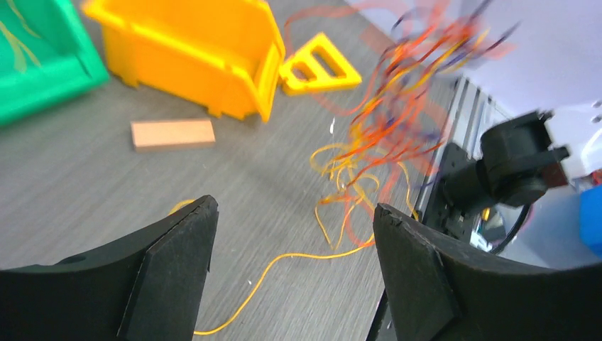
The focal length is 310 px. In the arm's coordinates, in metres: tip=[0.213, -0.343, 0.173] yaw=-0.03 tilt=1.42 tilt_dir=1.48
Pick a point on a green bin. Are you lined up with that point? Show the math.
Green bin: pixel (53, 69)
Going straight down, the gripper lands at: (230, 275)
Error right in the picture ≈ -0.174 m
Error up in the picture ≈ 0.140 m
Picture right, in the arm's axes = (cos(yaw), sin(yaw)) = (cos(-0.03), sin(-0.03)) = (1.000, -0.030)
Picture up, in the arm's axes = (-sin(yaw), cos(yaw)) = (0.030, 1.000)
Move = error right × picture right + error up × picture up = -0.174 × (1.000, -0.030) + 0.140 × (0.030, 1.000) = (-0.170, 0.145) m
New position = tip + move = (0.213, -0.343) + (-0.170, 0.145) = (0.043, -0.198) m
Distance to move = √((-0.170)² + 0.145²) = 0.223 m
Lined up (within 0.02 m)? 0.223 ≥ 0.02, so no
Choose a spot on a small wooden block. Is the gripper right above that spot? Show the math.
Small wooden block: pixel (157, 135)
Going straight down, the gripper lands at: (230, 275)
Error right in the picture ≈ -0.089 m
Error up in the picture ≈ 0.121 m
Picture right, in the arm's axes = (cos(yaw), sin(yaw)) = (cos(-0.03), sin(-0.03)) = (1.000, -0.030)
Picture up, in the arm's axes = (-sin(yaw), cos(yaw)) = (0.030, 1.000)
Move = error right × picture right + error up × picture up = -0.089 × (1.000, -0.030) + 0.121 × (0.030, 1.000) = (-0.085, 0.124) m
New position = tip + move = (0.213, -0.343) + (-0.085, 0.124) = (0.128, -0.219) m
Distance to move = √((-0.085)² + 0.124²) = 0.150 m
Lined up (within 0.02 m)? 0.150 ≥ 0.02, so no
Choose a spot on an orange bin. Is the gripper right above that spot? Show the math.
Orange bin: pixel (228, 50)
Going straight down, the gripper lands at: (230, 275)
Error right in the picture ≈ -0.038 m
Error up in the picture ≈ 0.273 m
Picture right, in the arm's axes = (cos(yaw), sin(yaw)) = (cos(-0.03), sin(-0.03)) = (1.000, -0.030)
Picture up, in the arm's axes = (-sin(yaw), cos(yaw)) = (0.030, 1.000)
Move = error right × picture right + error up × picture up = -0.038 × (1.000, -0.030) + 0.273 × (0.030, 1.000) = (-0.030, 0.274) m
New position = tip + move = (0.213, -0.343) + (-0.030, 0.274) = (0.183, -0.069) m
Distance to move = √((-0.030)² + 0.274²) = 0.276 m
Lined up (within 0.02 m)? 0.276 ≥ 0.02, so no
